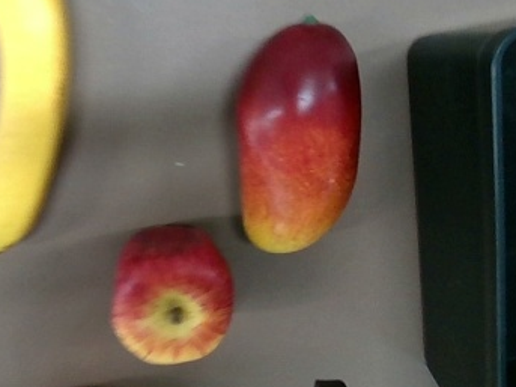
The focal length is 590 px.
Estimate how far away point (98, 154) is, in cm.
32.9
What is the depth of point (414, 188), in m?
0.349
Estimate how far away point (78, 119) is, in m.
0.323
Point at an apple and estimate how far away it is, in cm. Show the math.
Pixel: (172, 307)
Edge pixels: (172, 225), (172, 363)
Span in pixels = 363 - 225 = 138 px
True span ≈ 7.3 cm
Depth = focal length * true span / span in pixels = 590 * 7.3 / 138 = 31.2 cm
